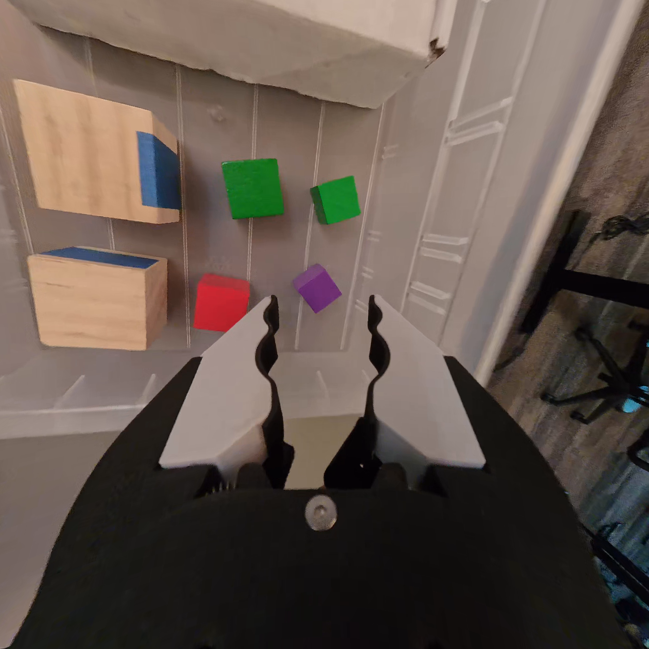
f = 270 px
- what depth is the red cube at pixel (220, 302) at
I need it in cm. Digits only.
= 14.2
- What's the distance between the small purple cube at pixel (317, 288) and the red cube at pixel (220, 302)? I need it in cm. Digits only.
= 5.4
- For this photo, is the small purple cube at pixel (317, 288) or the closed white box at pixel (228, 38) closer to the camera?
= closed white box
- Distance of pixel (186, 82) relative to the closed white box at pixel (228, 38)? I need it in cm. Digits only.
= 3.9
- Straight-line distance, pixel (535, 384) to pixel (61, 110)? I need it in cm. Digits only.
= 195.1
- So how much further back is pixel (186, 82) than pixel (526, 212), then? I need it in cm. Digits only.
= 3.9
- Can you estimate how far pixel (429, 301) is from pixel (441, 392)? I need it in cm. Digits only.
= 6.0
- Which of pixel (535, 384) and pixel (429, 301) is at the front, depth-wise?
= pixel (429, 301)
